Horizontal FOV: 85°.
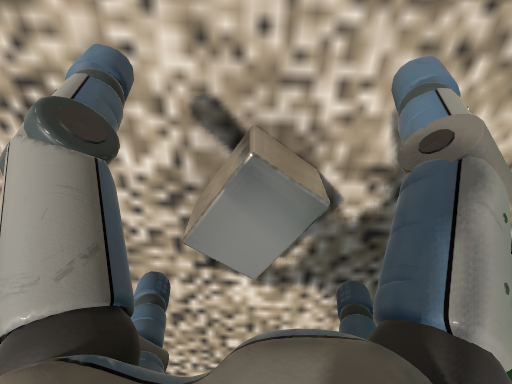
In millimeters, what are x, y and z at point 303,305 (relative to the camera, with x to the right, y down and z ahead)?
(49, 116, 287)

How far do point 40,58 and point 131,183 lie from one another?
0.10 m

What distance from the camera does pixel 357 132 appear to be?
194mm

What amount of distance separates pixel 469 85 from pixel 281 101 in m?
0.12

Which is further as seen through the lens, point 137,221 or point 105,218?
point 137,221

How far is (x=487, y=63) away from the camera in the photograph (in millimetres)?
171

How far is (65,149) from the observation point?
64 millimetres

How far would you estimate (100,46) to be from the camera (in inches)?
4.42

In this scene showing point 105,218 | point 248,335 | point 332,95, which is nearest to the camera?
point 105,218

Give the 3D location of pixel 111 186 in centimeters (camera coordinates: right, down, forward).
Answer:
(-3.6, -0.1, 6.9)

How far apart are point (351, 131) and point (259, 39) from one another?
85 mm

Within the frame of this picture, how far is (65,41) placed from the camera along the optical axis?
0.17 m

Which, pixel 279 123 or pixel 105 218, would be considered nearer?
pixel 105 218

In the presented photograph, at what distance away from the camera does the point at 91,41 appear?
0.549 ft

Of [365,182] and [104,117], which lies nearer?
[104,117]

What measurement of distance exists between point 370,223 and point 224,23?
0.18 metres

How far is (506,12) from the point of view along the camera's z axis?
158 mm

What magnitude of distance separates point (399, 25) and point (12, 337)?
20.6cm

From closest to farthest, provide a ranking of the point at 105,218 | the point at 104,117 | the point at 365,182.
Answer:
1. the point at 105,218
2. the point at 104,117
3. the point at 365,182

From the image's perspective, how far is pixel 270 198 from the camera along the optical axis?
16.3 cm

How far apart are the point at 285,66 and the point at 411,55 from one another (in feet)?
0.25

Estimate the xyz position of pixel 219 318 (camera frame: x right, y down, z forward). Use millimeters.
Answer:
(-39, 135, 299)

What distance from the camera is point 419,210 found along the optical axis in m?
0.06
